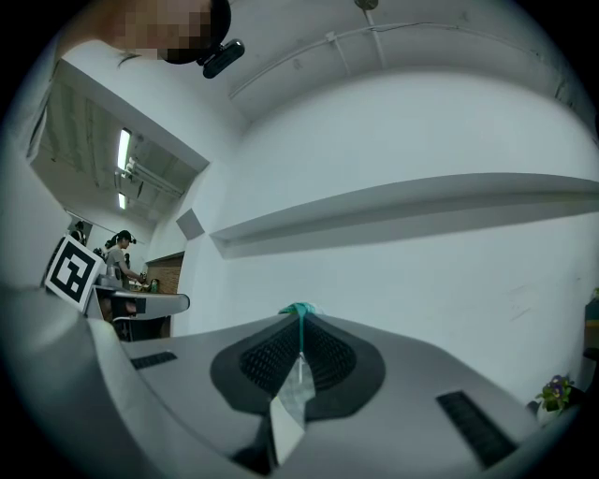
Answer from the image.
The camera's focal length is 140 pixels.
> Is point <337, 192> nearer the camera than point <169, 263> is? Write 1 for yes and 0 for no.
1
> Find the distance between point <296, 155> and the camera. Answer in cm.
approx. 73.7 cm
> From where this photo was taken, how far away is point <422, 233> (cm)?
approx. 45.4 cm
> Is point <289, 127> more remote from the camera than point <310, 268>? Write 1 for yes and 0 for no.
1
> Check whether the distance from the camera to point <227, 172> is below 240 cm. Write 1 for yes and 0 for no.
1
